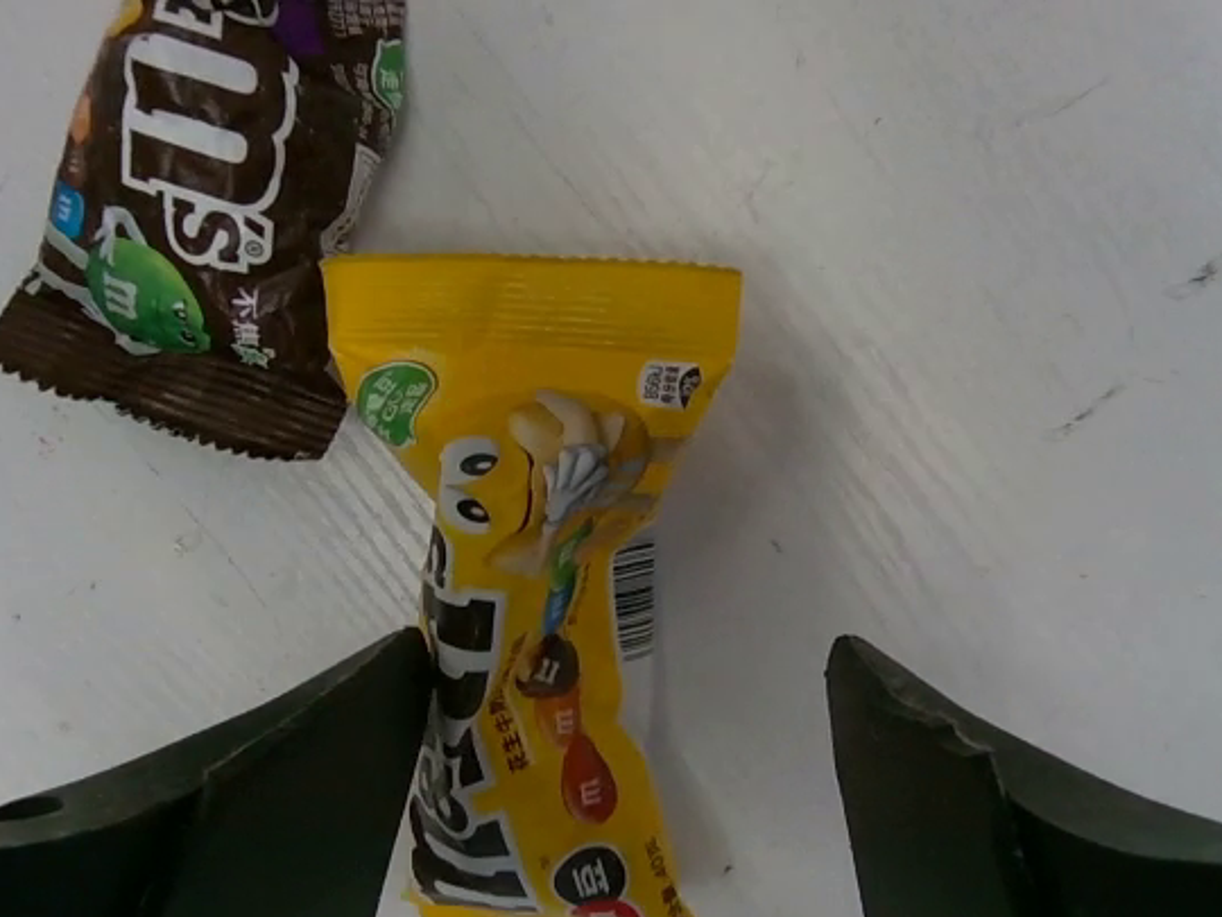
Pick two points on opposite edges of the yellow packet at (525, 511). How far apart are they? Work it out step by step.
Physical span ≈ 11.1 cm
Edges: (514, 914), (532, 256)
Span in pixels = sqrt((532 - 514)^2 + (914 - 256)^2) = 658 px
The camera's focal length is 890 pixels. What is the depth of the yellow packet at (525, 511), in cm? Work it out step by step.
Depth = focal length * physical span / span in pixels = 890 * 11.1 / 658 = 15.0 cm
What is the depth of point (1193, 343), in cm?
15.7
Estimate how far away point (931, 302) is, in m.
0.156
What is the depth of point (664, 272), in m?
0.131
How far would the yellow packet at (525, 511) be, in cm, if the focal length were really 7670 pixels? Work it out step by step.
Depth = focal length * physical span / span in pixels = 7670 * 11.1 / 658 = 129.4 cm
